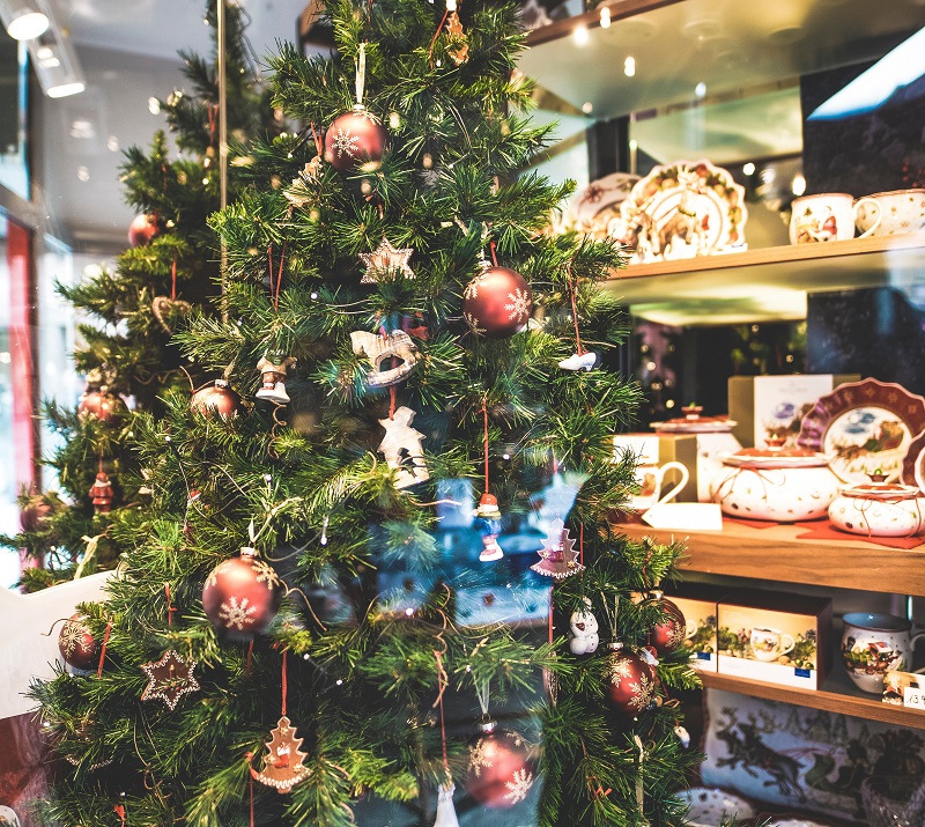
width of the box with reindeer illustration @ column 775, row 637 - 0.17 m
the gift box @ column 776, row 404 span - 0.23 m
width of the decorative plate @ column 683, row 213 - 0.20 m
